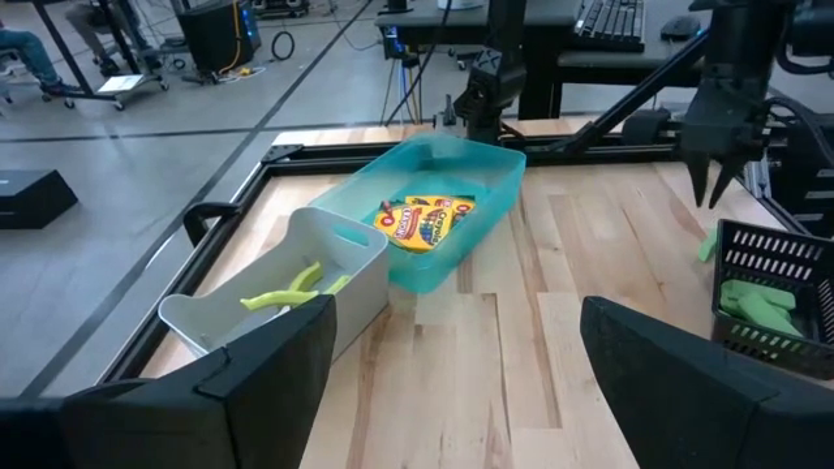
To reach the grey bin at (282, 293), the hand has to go left.
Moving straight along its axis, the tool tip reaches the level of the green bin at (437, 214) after 430 millimetres.
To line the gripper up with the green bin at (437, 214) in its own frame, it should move 10 millimetres right and 102 millimetres down.
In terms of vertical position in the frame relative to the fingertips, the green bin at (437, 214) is further up.
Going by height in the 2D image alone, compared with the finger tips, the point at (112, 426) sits lower.
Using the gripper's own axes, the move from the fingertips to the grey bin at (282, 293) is 153 millimetres left, 145 millimetres down and 288 millimetres forward.
